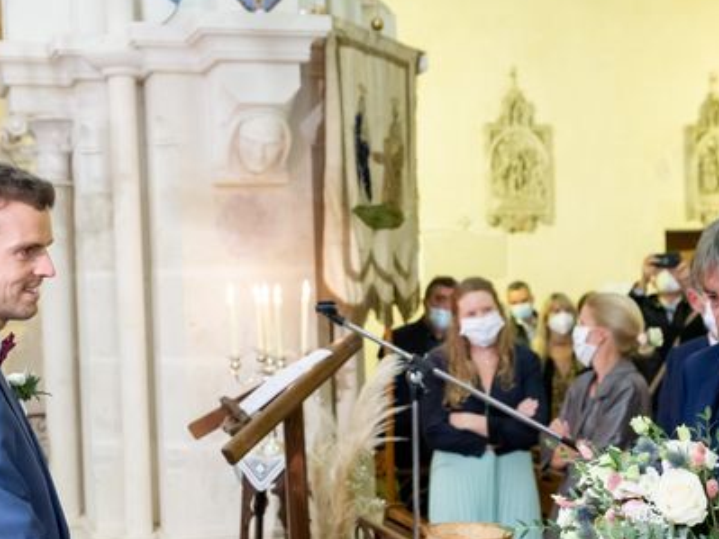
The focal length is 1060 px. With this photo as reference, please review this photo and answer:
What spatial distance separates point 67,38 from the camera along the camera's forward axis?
4.53 metres

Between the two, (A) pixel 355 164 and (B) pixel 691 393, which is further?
(A) pixel 355 164

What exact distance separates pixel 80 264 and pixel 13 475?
310 cm

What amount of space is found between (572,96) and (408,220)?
6.97 metres

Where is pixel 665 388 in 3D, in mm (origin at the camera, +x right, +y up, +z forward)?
(772, -300, 2659)

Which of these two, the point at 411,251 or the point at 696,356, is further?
the point at 411,251

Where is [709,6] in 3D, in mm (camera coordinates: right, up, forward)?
(3899, 2933, 11845)

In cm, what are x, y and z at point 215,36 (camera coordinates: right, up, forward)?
(-56, 90, 412)

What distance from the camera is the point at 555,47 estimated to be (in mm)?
11319

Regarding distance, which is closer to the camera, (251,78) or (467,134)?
(251,78)

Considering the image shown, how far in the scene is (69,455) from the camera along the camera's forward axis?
16.4 ft

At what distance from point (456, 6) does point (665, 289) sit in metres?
5.31

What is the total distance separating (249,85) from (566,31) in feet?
25.8

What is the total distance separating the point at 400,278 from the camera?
15.7 feet

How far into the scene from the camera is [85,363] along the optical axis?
482 cm

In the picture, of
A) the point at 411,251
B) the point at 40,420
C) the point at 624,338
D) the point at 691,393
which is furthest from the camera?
the point at 40,420

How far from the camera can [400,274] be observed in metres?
4.79

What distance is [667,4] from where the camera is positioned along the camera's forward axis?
38.4ft

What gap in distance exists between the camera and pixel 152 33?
4.28 metres

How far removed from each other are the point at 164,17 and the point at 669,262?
11.4ft

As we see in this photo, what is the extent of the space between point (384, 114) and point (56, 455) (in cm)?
223

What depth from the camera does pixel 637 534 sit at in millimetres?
1827

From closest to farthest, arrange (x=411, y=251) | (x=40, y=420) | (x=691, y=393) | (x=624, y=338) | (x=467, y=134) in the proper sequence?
(x=691, y=393) → (x=624, y=338) → (x=411, y=251) → (x=40, y=420) → (x=467, y=134)
